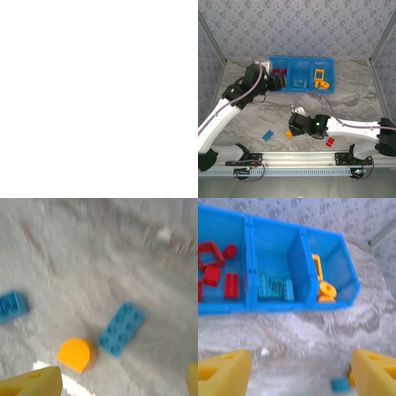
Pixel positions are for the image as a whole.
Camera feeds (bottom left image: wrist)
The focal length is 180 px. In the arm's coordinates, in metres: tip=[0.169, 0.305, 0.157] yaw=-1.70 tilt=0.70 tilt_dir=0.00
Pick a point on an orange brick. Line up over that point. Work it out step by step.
Orange brick: pixel (77, 354)
Going straight down, the gripper lands at: (135, 360)
Offset right in the image ≈ -0.059 m
Offset up in the image ≈ 0.009 m
Image right, in the arm's axes = (cos(yaw), sin(yaw)) = (cos(-1.70), sin(-1.70)) = (-0.129, -0.992)
Image up, in the arm's axes = (-sin(yaw), cos(yaw)) = (0.992, -0.129)
Move = offset right × image right + offset up × image up = -0.059 × (-0.129, -0.992) + 0.009 × (0.992, -0.129) = (0.017, 0.057) m
New position = tip + move = (0.169, 0.305) + (0.017, 0.057) = (0.186, 0.362) m
Distance to move = √(0.017² + 0.057²) = 0.059 m
Lined up to begin with (within 0.02 m)? 0.059 ≥ 0.02, so no
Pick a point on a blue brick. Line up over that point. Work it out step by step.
Blue brick: pixel (121, 328)
Going straight down, the gripper lands at: (135, 360)
Offset right in the image ≈ -0.015 m
Offset up in the image ≈ 0.037 m
Image right, in the arm's axes = (cos(yaw), sin(yaw)) = (cos(-1.70), sin(-1.70)) = (-0.129, -0.992)
Image up, in the arm's axes = (-sin(yaw), cos(yaw)) = (0.992, -0.129)
Move = offset right × image right + offset up × image up = -0.015 × (-0.129, -0.992) + 0.037 × (0.992, -0.129) = (0.039, 0.010) m
New position = tip + move = (0.169, 0.305) + (0.039, 0.010) = (0.208, 0.315) m
Distance to move = √(0.039² + 0.010²) = 0.040 m
Lined up to begin with (within 0.02 m)? 0.040 ≥ 0.02, so no
